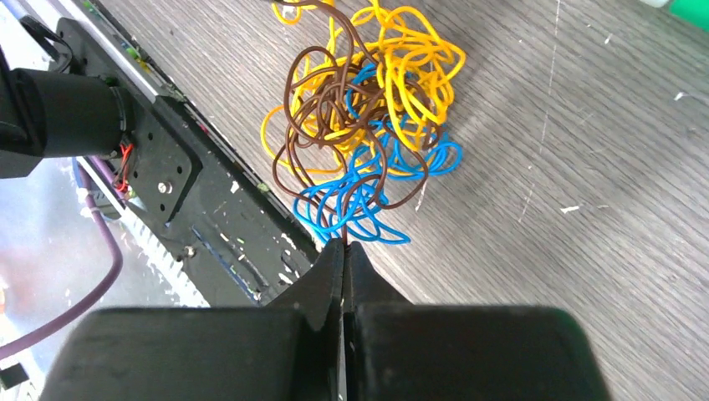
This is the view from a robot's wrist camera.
How far is the spot at pixel [507, 213] from where the picture was taken (inches)? Return JSON.
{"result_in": 7.0}
Let me know the depth of the spot at pixel [22, 196]. Report lengths in inches. Return JSON.
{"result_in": 16.7}
i need the depth for the spot at pixel [27, 301]
Report lengths in inches. Return JSON.
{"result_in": 18.4}
Would you say the spot at pixel [706, 206] lies more than 3 inches from where the camera is? Return JSON.
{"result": true}
